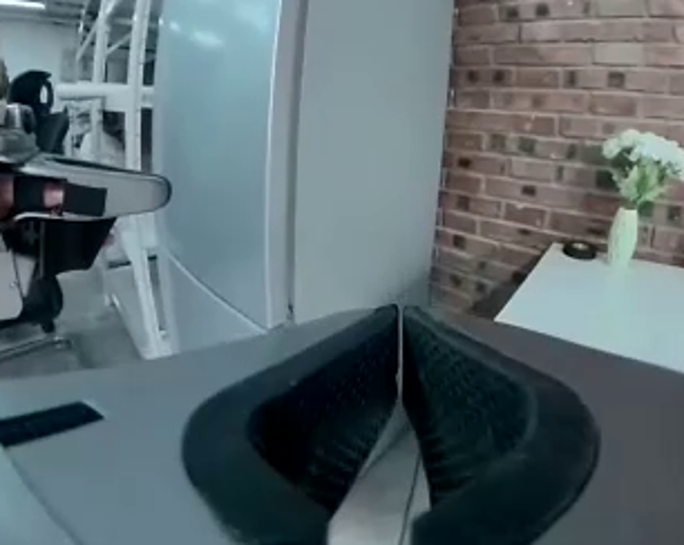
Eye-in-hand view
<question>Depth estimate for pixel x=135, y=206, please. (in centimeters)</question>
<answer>23cm</answer>
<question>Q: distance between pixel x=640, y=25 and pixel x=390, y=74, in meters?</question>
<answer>0.58m</answer>
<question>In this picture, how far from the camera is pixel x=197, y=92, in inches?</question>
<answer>21in</answer>
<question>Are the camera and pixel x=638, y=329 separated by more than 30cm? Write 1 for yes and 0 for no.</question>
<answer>1</answer>
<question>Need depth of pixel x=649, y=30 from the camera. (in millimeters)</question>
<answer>397mm</answer>
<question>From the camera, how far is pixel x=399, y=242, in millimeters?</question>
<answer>766mm</answer>
